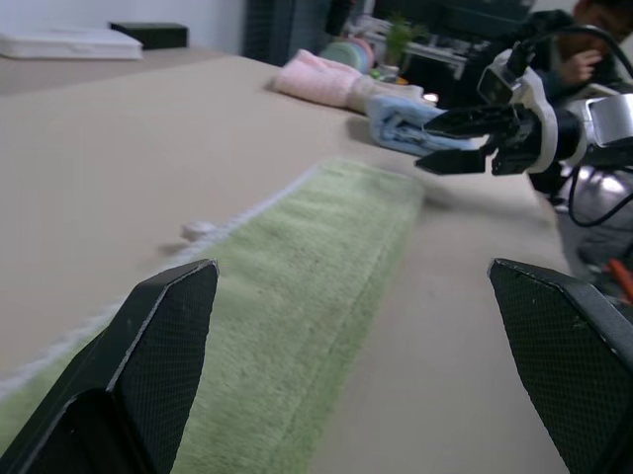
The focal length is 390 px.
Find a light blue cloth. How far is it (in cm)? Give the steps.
Position in the image: (399, 118)
Opposite edges: (413, 154), (426, 105)
Apparent size = √((426 − 413)² + (154 − 105)²) = 51 px
True size ≈ 6.6 cm
Distance = focal length × true size ÷ apparent size = 390 × 6.6 ÷ 51 = 50.5 cm
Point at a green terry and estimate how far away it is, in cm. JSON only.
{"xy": [307, 267], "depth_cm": 25.3}
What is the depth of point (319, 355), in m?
0.19
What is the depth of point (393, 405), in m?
0.18
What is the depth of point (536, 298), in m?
0.08
